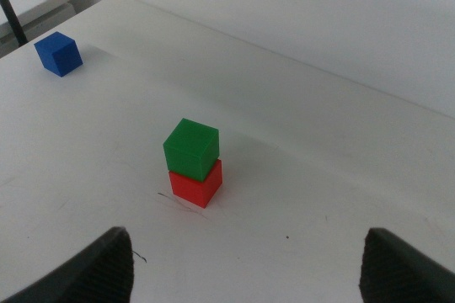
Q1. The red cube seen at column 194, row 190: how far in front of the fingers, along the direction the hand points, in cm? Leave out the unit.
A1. 34.5

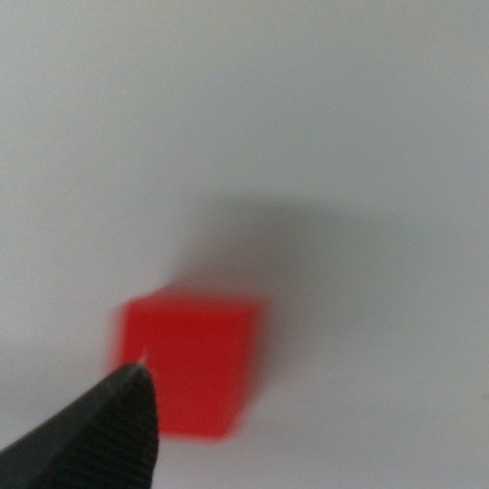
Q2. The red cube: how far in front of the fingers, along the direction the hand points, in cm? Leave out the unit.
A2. 11.3

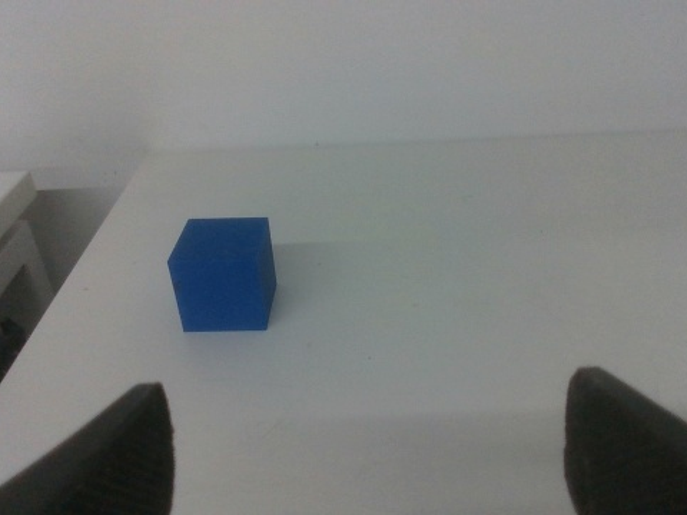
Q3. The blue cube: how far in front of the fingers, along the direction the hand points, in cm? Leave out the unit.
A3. 24.0

